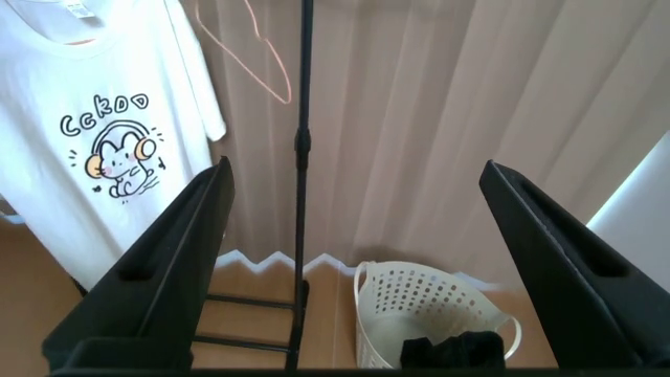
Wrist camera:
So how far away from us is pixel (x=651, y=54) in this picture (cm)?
80.5
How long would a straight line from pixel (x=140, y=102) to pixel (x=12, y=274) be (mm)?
1153
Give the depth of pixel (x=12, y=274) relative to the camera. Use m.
1.301
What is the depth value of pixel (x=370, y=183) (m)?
1.117
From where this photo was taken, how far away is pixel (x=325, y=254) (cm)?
146.1
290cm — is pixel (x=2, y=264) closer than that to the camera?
yep
